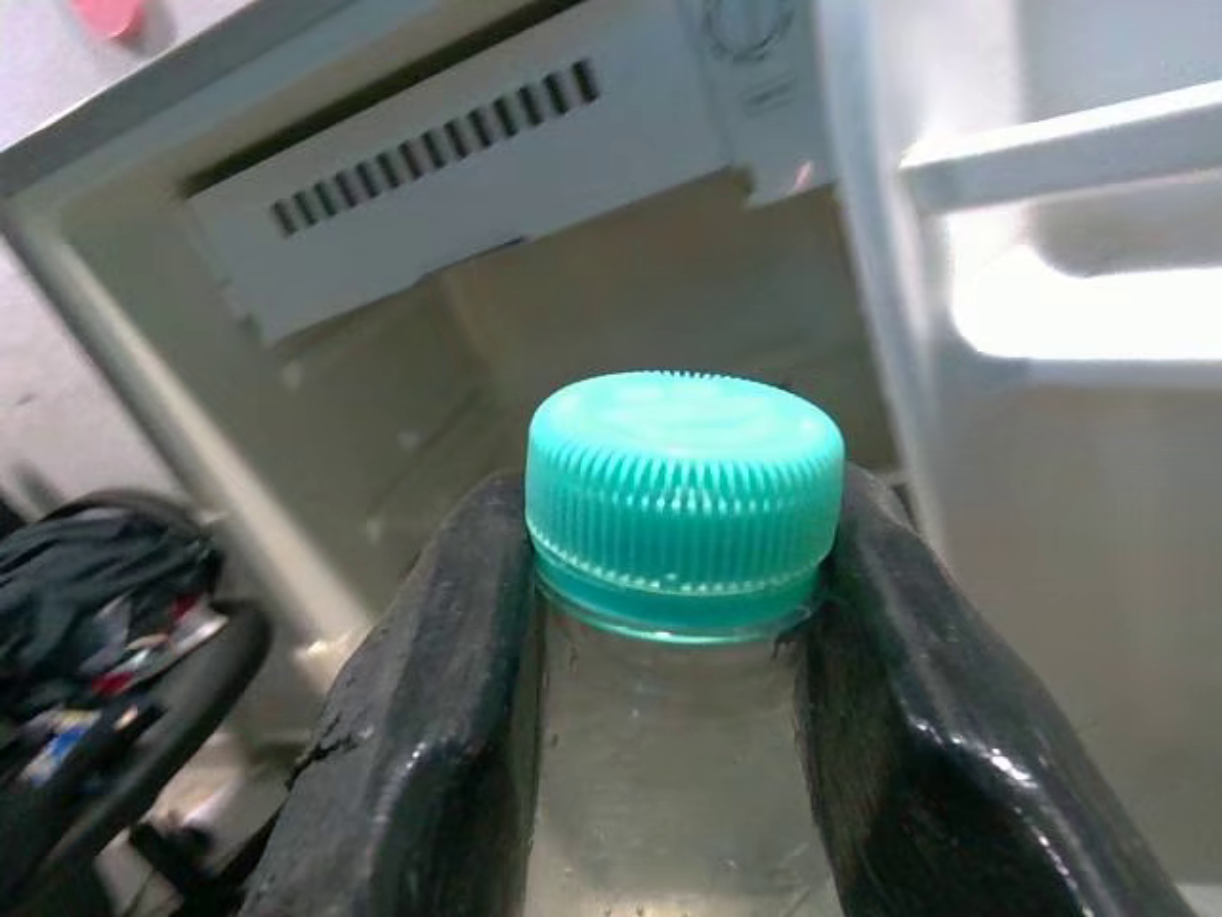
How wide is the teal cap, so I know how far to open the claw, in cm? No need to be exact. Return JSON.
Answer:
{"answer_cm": 3}
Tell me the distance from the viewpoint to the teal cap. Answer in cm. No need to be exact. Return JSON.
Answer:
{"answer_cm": 6}
